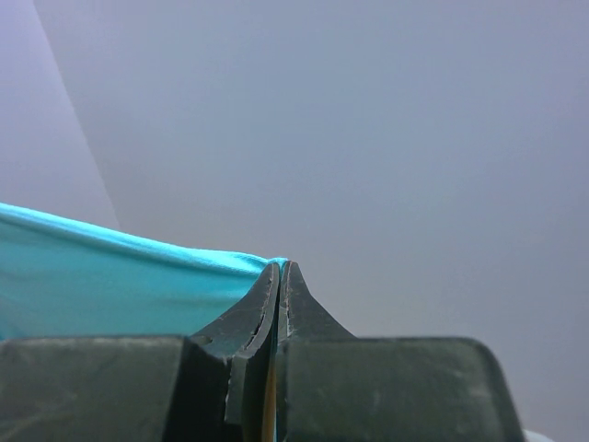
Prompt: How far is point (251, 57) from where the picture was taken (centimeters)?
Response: About 58.8cm

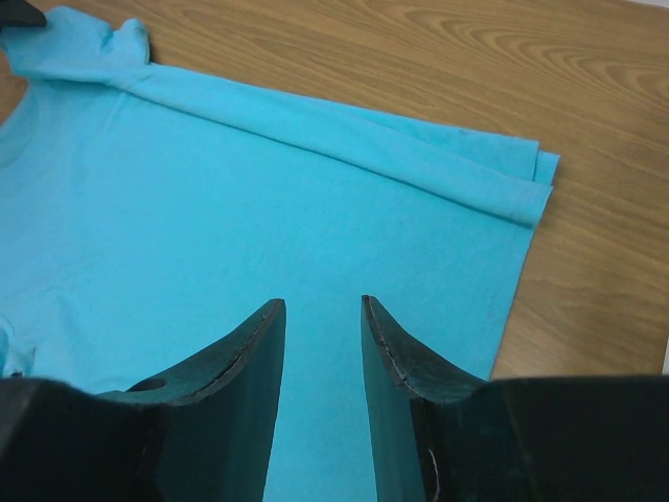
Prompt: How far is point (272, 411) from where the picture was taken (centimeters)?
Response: About 11.6cm

